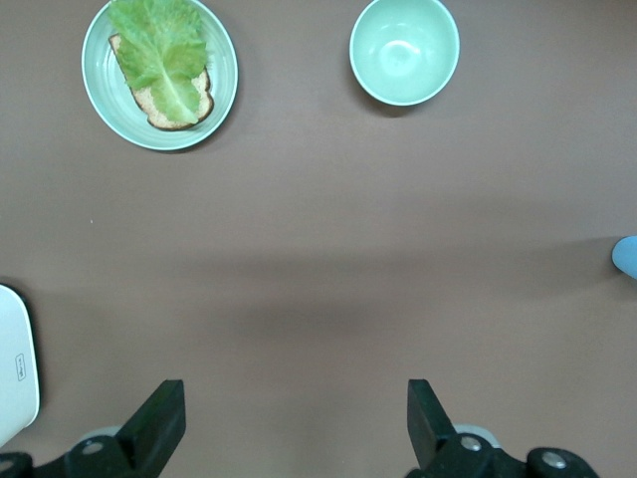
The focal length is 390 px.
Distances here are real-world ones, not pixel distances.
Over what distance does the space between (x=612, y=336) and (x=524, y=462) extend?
64.6 centimetres

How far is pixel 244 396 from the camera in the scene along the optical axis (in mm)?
605

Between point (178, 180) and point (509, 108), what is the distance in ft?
1.563

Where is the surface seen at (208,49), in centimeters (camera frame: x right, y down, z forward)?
(-15.1, -25.8, 51.0)

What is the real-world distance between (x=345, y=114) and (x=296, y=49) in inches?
4.26

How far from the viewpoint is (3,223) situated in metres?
0.548

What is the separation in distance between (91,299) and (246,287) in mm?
233

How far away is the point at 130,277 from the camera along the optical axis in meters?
0.567

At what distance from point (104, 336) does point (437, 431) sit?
0.600m

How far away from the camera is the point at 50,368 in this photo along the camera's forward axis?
59.0 cm

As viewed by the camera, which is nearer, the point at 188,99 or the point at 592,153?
the point at 188,99

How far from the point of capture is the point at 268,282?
22.57 inches

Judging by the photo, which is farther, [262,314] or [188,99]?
[262,314]

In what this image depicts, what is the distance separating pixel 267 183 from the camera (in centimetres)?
54.8

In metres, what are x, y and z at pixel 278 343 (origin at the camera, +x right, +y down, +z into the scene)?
(-0.067, 0.153, 0.590)

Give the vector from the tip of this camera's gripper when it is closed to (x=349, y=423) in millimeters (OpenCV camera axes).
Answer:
(56, 228, 453)

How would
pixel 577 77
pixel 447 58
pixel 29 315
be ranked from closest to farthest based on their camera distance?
1. pixel 447 58
2. pixel 577 77
3. pixel 29 315

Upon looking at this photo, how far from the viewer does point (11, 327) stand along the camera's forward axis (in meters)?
0.531

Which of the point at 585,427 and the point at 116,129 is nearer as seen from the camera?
the point at 116,129

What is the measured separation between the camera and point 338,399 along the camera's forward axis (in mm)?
609

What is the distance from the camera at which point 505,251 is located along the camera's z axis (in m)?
0.574

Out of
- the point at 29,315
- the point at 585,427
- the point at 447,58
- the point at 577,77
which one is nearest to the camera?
the point at 447,58

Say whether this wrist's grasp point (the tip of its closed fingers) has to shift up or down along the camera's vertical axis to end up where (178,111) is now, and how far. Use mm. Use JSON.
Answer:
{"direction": "up", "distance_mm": 226}

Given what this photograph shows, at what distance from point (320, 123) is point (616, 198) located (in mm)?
448

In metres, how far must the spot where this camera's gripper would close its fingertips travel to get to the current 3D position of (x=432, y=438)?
0.066

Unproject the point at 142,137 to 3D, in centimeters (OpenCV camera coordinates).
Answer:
(-24.2, -14.3, 51.9)

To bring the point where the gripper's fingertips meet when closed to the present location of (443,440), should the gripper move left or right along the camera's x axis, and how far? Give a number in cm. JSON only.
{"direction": "right", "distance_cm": 4.6}
